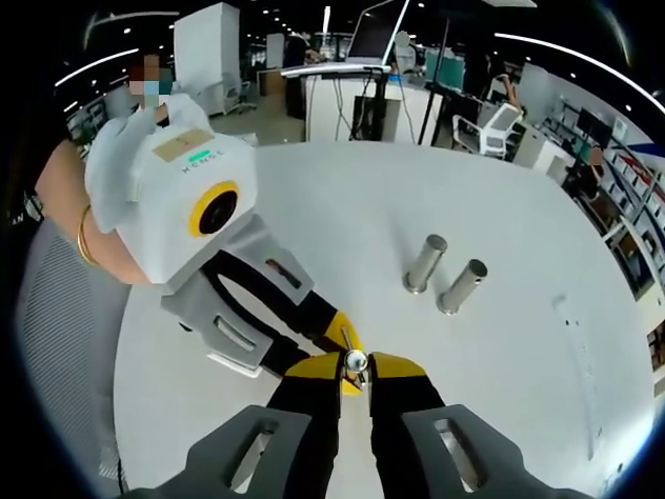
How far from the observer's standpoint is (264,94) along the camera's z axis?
10.890ft

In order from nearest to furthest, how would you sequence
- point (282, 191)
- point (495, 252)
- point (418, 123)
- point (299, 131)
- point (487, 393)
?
point (487, 393)
point (495, 252)
point (282, 191)
point (418, 123)
point (299, 131)

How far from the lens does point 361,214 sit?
285 millimetres

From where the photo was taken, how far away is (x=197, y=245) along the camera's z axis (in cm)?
8.4

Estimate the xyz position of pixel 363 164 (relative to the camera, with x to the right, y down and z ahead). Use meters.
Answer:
(0.054, -0.152, 0.375)

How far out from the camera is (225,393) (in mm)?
140

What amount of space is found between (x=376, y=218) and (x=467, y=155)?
16.23 inches

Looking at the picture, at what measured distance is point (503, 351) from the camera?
0.160m

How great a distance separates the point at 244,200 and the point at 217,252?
0.121 feet

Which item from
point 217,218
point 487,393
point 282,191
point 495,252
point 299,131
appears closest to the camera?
point 217,218

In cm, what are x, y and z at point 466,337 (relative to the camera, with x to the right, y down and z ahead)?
(12.9, 8.5, 17.5)

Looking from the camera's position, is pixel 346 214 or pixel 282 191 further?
pixel 282 191

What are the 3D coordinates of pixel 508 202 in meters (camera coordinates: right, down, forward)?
(0.354, -0.098, 0.339)

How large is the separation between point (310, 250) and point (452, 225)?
7.78 inches

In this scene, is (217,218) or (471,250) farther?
(471,250)

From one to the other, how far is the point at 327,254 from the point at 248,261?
12.3 centimetres

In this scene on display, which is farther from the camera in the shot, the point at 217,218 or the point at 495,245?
the point at 495,245

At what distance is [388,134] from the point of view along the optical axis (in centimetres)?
185.6

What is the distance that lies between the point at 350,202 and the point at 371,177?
8.1 cm

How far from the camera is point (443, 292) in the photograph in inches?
8.24

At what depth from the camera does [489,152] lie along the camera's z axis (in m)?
1.554

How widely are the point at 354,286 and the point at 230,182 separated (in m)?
0.162

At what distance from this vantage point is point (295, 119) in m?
2.661
